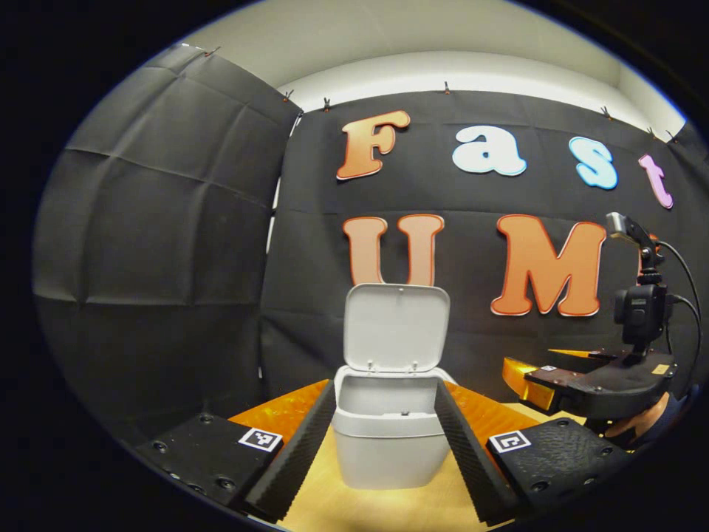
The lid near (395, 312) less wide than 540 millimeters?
Yes
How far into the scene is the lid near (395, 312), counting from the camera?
The lid near (395, 312) sits about 48.5 centimeters away.
